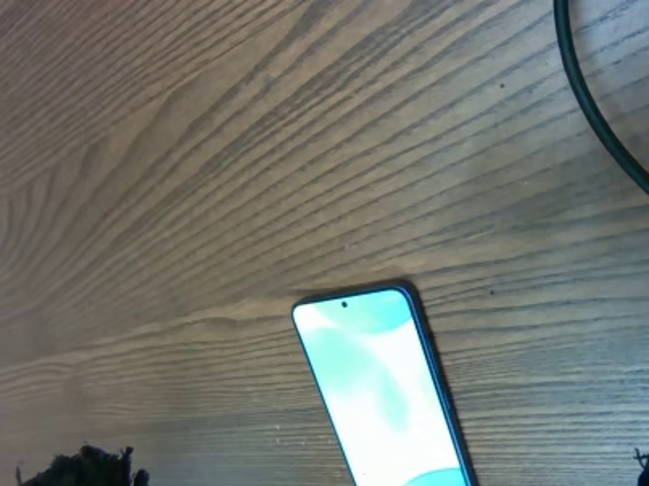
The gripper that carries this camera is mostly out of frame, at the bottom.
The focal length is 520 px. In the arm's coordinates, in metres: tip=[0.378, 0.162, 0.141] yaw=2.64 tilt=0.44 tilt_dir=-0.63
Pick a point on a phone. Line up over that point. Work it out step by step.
Phone: at (364, 332)
Going straight down, the gripper lands at: (537, 252)
Gap right in the image: about -0.080 m
Gap up in the image: about -0.050 m
Image right, in the arm's axes = (cos(yaw), sin(yaw)) = (cos(2.64), sin(2.64)) = (-0.877, 0.481)
Image up, in the arm's axes = (-sin(yaw), cos(yaw)) = (-0.481, -0.877)
Move = gap right * image right + gap up * image up = -0.080 * (-0.877, 0.481) + (-0.050) * (-0.481, -0.877) = (0.094, 0.005) m
New position = tip + move = (0.378, 0.162) + (0.094, 0.005) = (0.472, 0.167) m
Distance to move = sqrt(0.094^2 + 0.005^2) = 0.094 m
Lined up to begin with (within 0.02 m)? 0.094 >= 0.02, so no
